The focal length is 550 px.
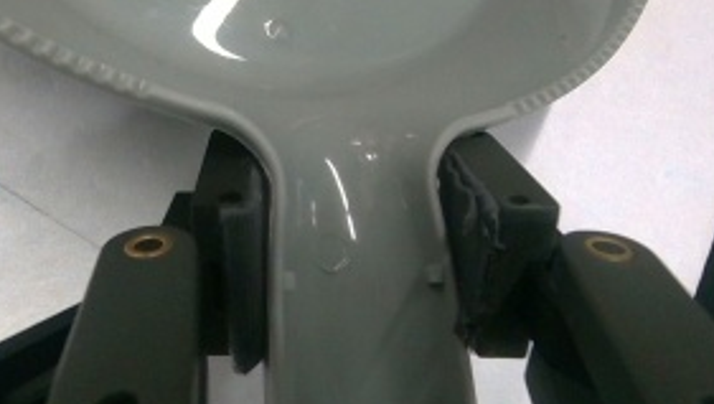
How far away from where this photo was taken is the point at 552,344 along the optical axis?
0.079 m

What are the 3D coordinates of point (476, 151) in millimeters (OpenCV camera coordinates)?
(20, -8, 95)

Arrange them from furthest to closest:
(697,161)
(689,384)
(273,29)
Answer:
(697,161) → (273,29) → (689,384)

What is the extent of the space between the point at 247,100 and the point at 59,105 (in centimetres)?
3.9

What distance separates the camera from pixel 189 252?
73 mm

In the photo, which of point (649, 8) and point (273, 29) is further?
point (649, 8)

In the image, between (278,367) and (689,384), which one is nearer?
(689,384)

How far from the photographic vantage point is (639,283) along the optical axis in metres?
0.074

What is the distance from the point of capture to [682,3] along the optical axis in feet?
0.580

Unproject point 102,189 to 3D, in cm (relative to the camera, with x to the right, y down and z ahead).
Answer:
(-5.0, -0.3, 10.5)

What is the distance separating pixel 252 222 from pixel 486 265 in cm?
3.4

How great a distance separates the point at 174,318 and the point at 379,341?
0.033m

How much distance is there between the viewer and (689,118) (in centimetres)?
16.8

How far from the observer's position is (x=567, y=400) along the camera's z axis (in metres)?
0.074

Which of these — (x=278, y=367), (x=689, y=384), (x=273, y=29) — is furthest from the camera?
(x=273, y=29)

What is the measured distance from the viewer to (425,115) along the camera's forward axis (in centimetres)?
10.4

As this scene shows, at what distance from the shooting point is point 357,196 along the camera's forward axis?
9.2cm

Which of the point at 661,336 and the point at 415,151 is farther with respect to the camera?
the point at 415,151

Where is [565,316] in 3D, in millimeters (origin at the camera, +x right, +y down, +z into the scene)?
(27, 15, 75)

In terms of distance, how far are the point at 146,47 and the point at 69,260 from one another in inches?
1.71

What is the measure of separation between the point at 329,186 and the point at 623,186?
3.86 inches

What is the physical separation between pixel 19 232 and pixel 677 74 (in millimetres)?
178

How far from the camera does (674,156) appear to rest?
0.535ft
